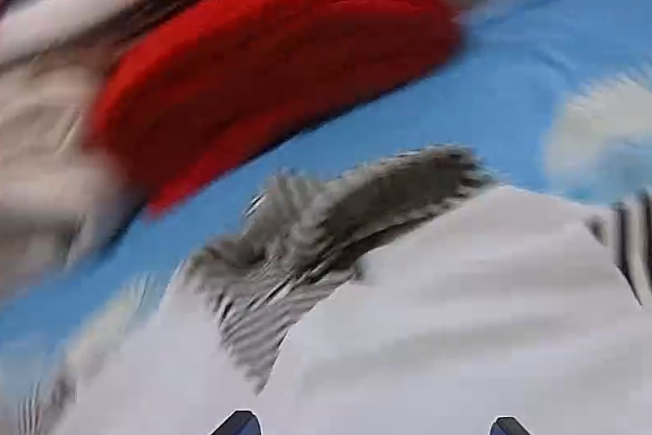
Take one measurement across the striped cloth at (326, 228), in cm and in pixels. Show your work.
Physical size: about 21.7 cm
Edge pixels: (219, 325), (411, 152)
Size in the image = sqrt((411 - 219)^2 + (325 - 152)^2) = 258 px
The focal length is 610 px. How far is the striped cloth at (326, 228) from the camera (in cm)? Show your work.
Distance = focal length * physical size / size in the image = 610 * 21.7 / 258 = 51.3 cm
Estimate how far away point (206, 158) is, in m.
0.920
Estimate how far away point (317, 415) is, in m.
0.357
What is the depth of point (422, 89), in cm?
81.5
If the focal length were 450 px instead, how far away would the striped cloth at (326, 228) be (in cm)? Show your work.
Distance = focal length * physical size / size in the image = 450 * 21.7 / 258 = 37.8 cm
